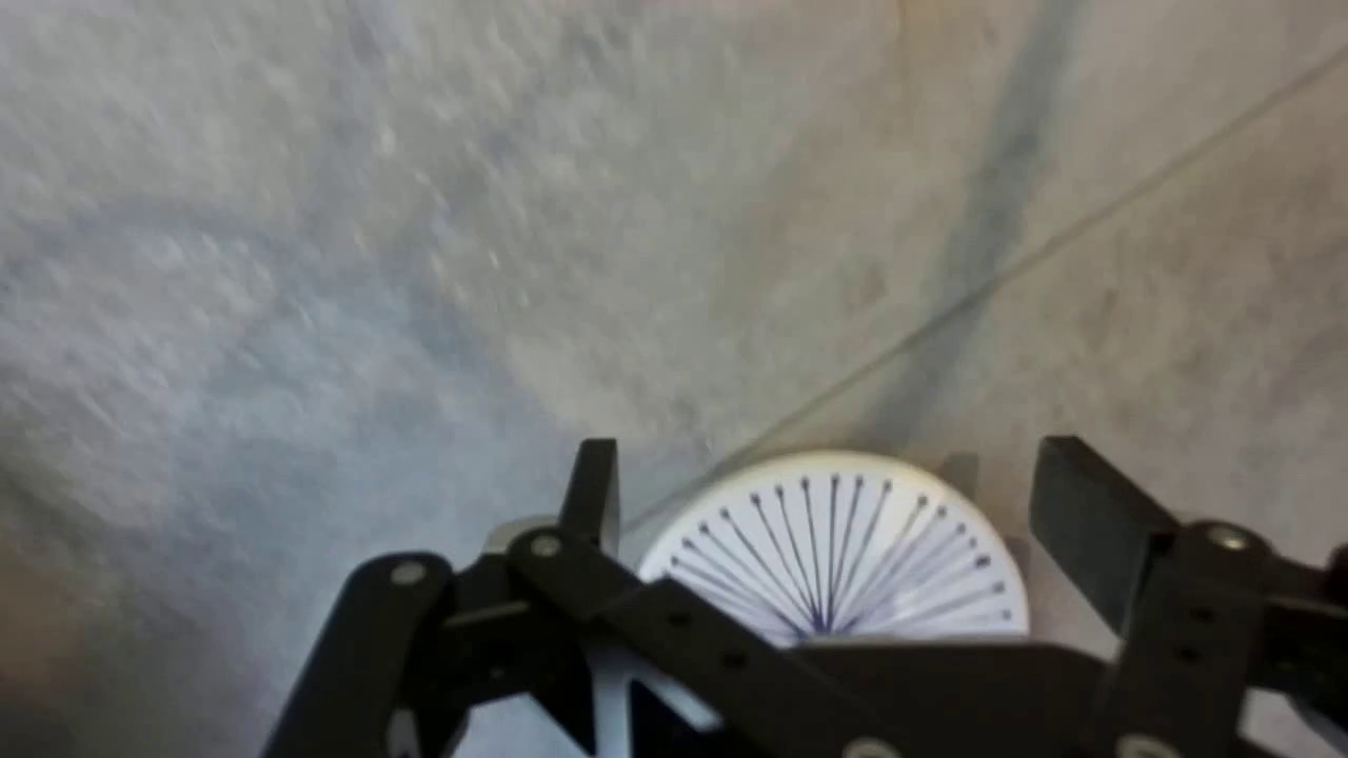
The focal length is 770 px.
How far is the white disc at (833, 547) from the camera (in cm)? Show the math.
Physical size ≈ 8.6 cm
Endpoints: (642, 558), (999, 538)
Apparent size = sqrt((999 - 642)^2 + (558 - 538)^2) = 358 px
Distance from the camera = focal length * physical size / apparent size = 770 * 8.6 / 358 = 18.5 cm
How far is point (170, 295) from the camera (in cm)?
17.8
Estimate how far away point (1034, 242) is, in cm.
17.0
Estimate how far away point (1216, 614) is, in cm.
9.2
